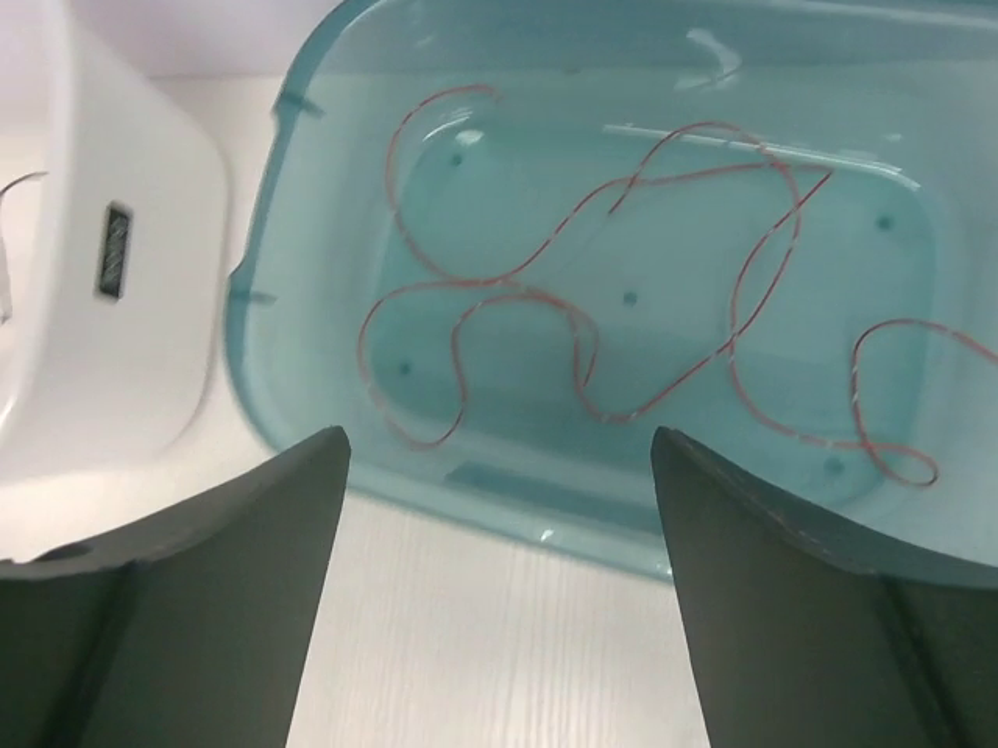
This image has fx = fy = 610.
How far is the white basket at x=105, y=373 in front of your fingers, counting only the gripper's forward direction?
10.4 centimetres

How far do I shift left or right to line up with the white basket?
Left by 18.7 centimetres

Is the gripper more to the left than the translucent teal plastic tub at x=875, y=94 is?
Yep

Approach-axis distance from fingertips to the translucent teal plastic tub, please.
20.5 centimetres

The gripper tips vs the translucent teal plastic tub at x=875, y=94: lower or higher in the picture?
Lower

